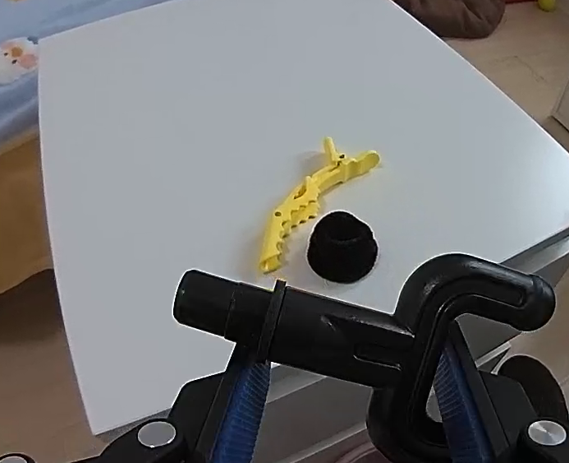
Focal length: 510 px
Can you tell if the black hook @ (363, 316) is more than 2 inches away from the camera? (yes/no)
Yes.
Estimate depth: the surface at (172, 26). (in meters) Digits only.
0.430
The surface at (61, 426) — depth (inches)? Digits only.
26.8
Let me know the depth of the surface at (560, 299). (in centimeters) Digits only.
79.5
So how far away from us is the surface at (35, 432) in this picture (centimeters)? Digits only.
67.1
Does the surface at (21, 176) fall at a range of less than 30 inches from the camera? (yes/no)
Yes.
